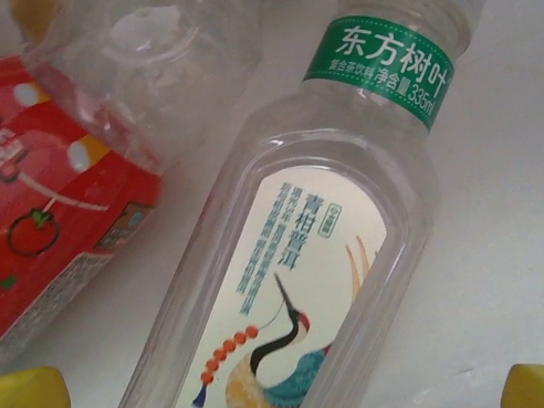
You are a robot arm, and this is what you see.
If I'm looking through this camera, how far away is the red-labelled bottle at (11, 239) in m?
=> About 0.105 m.
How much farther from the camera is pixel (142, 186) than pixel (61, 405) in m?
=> About 0.030 m.
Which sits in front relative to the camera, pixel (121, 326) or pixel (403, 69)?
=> Pixel (403, 69).
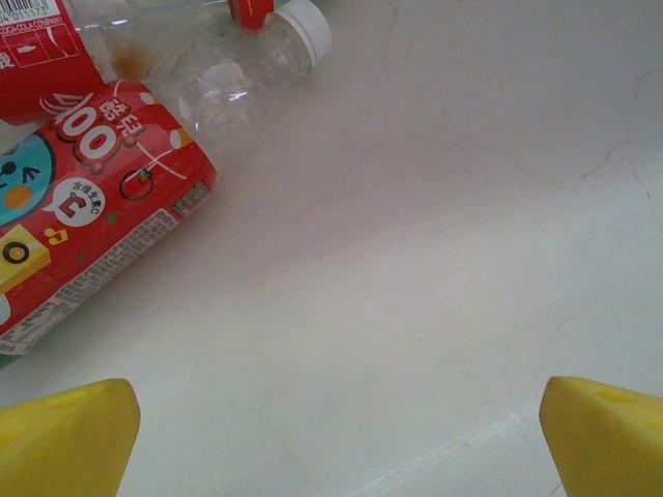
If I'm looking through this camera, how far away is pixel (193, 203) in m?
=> About 0.172 m.
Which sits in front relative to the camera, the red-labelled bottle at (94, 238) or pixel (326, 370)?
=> The red-labelled bottle at (94, 238).
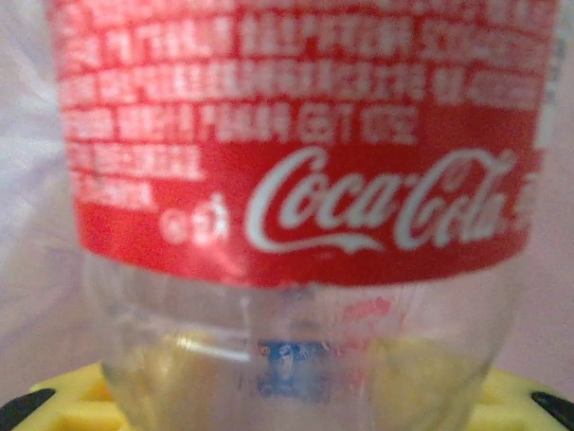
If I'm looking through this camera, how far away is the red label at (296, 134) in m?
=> About 0.105 m.
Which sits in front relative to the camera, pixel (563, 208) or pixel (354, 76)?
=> Pixel (354, 76).
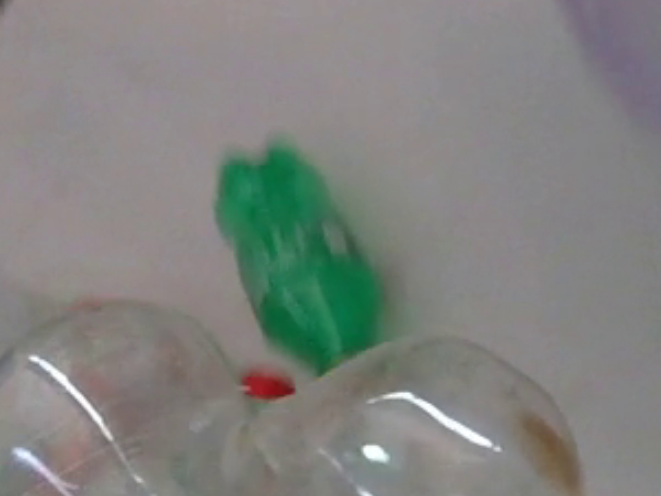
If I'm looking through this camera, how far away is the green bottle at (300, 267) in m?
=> About 0.398 m.
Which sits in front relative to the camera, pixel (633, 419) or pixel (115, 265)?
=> Pixel (633, 419).
